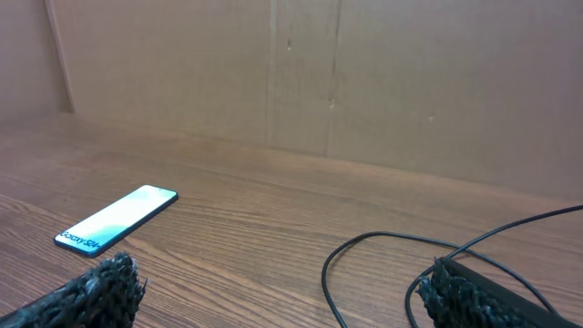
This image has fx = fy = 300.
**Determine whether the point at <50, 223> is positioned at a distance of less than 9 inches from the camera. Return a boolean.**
false

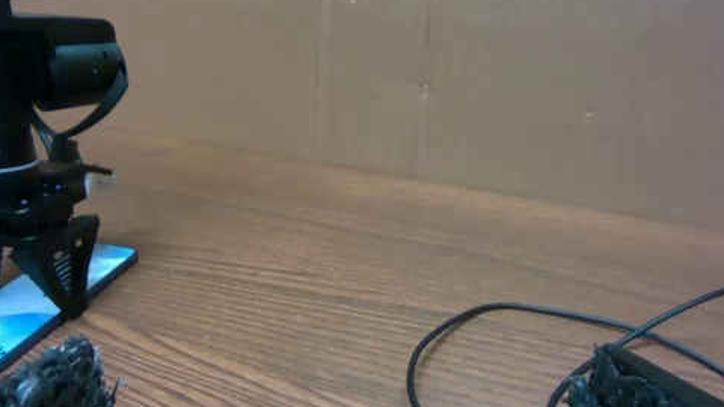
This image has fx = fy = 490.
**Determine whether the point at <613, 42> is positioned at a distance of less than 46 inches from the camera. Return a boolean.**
true

